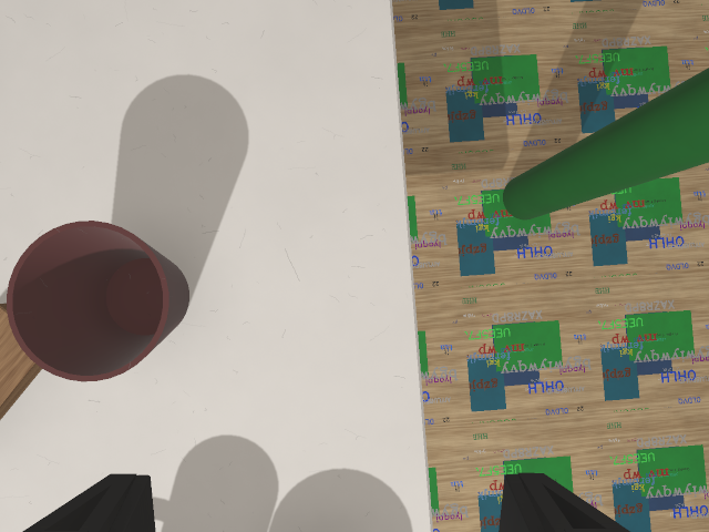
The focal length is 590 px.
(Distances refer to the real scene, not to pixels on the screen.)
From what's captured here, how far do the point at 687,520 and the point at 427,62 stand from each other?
1057mm

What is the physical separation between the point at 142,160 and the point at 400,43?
35.92 inches

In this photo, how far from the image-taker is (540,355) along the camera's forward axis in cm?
119.0

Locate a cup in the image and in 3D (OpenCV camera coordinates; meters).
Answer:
(93, 300), at (-0.167, 0.022, 0.376)

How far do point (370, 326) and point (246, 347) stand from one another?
0.280 ft

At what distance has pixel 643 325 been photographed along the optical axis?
1.201 meters

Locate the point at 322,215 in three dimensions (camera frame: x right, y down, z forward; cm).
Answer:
(-2.2, -3.5, 40.4)

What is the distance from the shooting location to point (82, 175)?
398 millimetres

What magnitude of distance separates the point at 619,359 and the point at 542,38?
2.197ft

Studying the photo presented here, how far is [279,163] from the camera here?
1.325ft

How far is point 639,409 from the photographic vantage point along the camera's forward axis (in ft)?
3.922

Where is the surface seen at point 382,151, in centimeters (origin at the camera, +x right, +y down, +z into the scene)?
(1.9, -7.9, 40.7)

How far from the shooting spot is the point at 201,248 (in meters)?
0.400

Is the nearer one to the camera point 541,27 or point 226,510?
point 226,510

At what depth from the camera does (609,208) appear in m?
1.205

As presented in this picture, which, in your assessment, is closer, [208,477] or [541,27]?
[208,477]

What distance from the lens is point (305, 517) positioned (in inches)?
15.66
